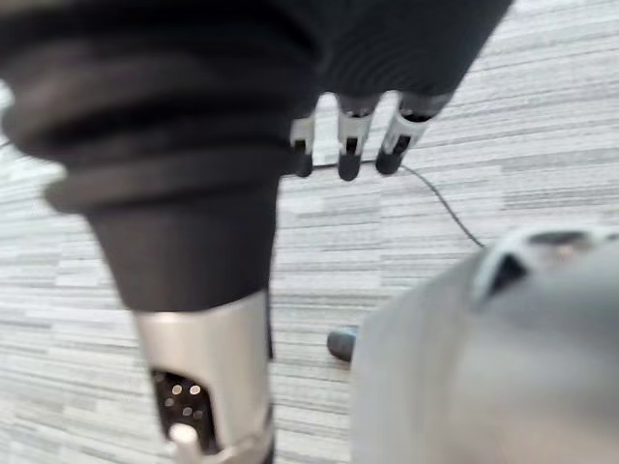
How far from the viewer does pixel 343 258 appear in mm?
628

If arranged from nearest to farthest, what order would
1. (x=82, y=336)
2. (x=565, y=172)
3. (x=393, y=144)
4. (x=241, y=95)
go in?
(x=241, y=95) < (x=393, y=144) < (x=565, y=172) < (x=82, y=336)

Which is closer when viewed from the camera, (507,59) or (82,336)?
(507,59)

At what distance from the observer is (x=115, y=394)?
712 mm

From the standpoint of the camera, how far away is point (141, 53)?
0.036 metres

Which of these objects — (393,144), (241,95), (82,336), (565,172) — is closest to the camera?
(241,95)

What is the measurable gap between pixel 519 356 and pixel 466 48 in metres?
0.112

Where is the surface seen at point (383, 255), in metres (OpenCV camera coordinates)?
(0.170, 0.025, 0.607)

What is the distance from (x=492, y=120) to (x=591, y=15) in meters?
0.303

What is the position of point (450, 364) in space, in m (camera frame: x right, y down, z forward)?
(0.069, 0.057, 0.136)

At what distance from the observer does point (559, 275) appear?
0.119 meters

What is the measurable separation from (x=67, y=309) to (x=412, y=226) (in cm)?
94.2

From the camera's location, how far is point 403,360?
7.06 inches

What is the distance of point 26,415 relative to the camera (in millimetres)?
791

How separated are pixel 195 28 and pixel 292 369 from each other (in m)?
0.646

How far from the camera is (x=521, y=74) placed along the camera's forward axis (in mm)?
595

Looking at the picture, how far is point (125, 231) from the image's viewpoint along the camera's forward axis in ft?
0.140

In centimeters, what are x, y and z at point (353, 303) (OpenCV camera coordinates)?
(10.6, 12.4, 60.4)

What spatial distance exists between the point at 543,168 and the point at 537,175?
0.017 metres

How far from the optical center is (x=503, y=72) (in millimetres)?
607

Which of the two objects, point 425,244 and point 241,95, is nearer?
point 241,95

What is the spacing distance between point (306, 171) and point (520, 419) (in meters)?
0.224

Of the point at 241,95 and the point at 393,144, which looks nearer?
the point at 241,95
